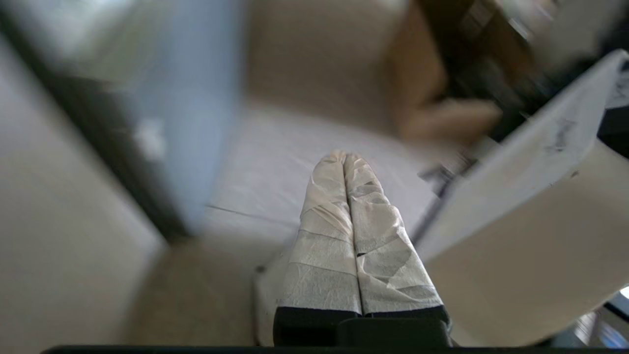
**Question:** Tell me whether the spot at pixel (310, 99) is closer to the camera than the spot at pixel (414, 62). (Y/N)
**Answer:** N

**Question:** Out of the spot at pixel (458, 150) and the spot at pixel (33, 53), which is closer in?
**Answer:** the spot at pixel (33, 53)

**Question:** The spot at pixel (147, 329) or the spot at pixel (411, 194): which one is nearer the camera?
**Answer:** the spot at pixel (147, 329)

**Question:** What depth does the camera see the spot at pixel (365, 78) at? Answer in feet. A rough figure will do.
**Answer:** roughly 5 ft

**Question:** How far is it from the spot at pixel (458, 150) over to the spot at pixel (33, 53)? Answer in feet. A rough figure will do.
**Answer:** roughly 5 ft

